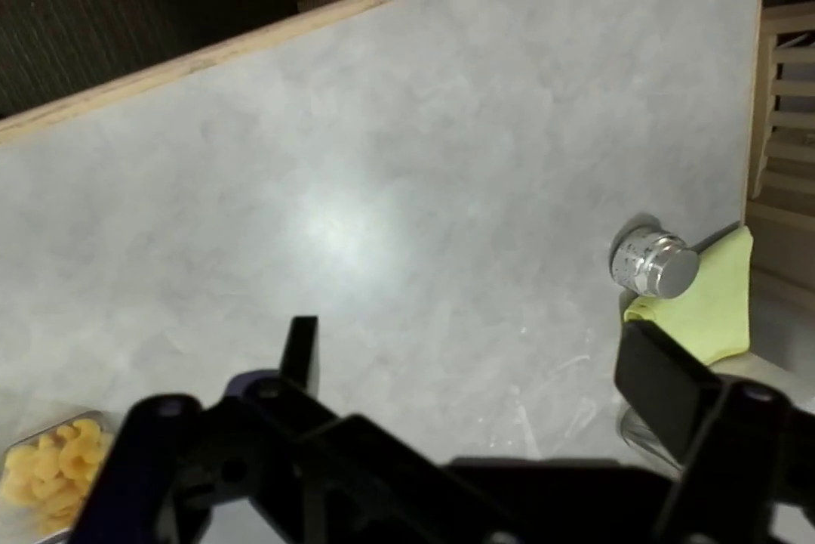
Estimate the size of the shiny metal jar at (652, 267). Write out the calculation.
Physical span ≈ 7.9 cm
Edge pixels: (639, 294), (670, 233)
Apparent span = √((670 - 639)² + (294 - 233)²) = 68 px
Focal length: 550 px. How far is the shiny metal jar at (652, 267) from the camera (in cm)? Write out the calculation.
Depth = focal length × physical span / apparent span = 550 × 7.9 / 68 = 63.9 cm
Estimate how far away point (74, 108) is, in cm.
39.8
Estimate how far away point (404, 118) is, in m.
0.496
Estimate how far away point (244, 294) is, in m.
0.507
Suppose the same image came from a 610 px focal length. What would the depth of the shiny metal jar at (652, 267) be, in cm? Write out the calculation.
Depth = focal length × physical span / apparent span = 610 × 7.9 / 68 = 70.9 cm
